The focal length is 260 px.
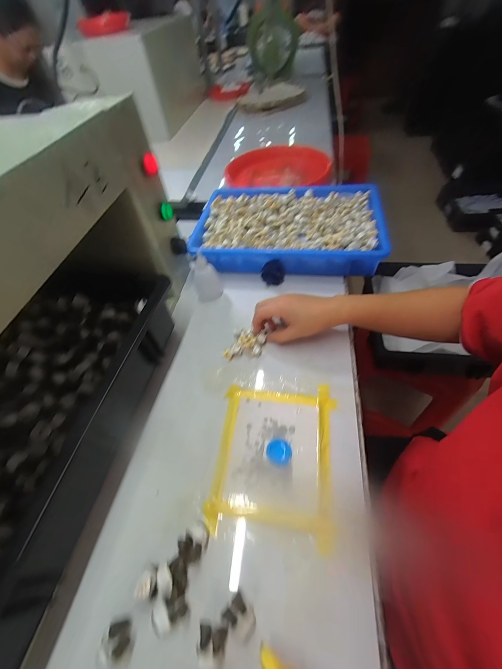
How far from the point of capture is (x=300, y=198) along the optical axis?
0.603m

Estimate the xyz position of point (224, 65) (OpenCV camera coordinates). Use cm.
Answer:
(-18.5, -191.3, 186.2)

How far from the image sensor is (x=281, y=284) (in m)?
0.510

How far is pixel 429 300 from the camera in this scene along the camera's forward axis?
359 millimetres

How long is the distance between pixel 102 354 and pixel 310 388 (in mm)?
299

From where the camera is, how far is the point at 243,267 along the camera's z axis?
20.09 inches

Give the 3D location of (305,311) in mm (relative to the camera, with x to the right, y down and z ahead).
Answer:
(78, -32, 370)

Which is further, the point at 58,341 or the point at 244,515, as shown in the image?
the point at 58,341

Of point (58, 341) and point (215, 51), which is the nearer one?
point (58, 341)

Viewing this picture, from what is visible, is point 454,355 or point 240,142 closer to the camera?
point 454,355

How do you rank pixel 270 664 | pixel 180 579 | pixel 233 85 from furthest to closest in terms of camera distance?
pixel 233 85
pixel 180 579
pixel 270 664

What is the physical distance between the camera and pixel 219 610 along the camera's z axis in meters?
0.246

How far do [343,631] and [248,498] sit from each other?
0.443 feet

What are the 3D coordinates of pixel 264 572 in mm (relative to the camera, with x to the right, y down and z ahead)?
(14, 239, 263)

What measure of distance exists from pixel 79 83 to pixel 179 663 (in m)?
1.424

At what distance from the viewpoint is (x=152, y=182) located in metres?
0.391

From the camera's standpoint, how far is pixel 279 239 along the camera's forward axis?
0.537 meters

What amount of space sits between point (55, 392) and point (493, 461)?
45.9 cm

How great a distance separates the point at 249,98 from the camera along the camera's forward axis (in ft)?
3.797

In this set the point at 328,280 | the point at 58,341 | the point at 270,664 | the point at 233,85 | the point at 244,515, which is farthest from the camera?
the point at 233,85

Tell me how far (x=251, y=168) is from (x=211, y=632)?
3.354 ft

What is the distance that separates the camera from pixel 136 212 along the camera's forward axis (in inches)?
14.46

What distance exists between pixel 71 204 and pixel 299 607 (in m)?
0.444
